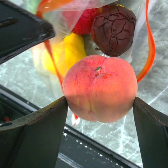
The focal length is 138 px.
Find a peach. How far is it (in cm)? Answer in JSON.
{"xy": [100, 89], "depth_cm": 12.2}
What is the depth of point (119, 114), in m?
0.131
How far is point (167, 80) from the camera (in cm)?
22.5
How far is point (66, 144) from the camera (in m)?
0.329
